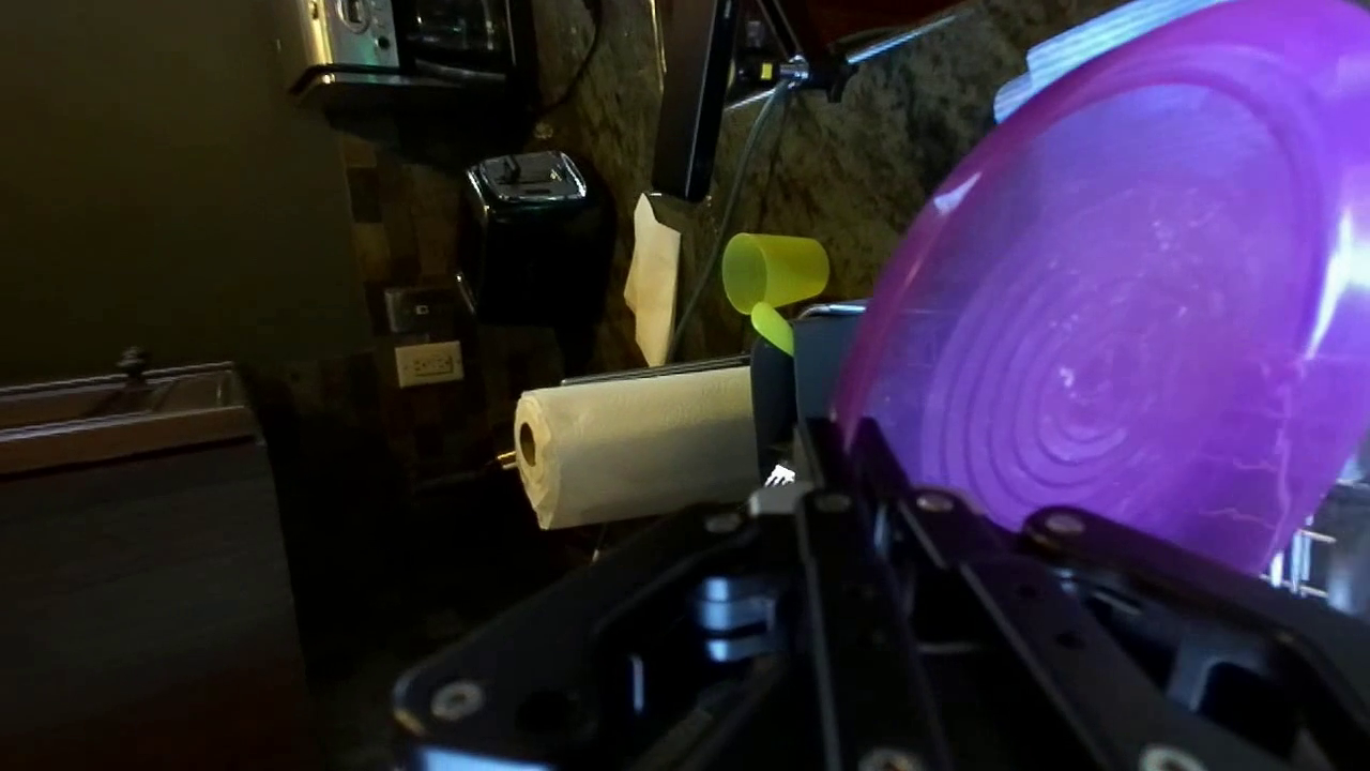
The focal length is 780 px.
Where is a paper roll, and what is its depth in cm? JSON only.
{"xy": [635, 446], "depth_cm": 73.2}
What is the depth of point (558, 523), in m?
0.733
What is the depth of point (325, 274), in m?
1.433
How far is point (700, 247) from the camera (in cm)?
95.1
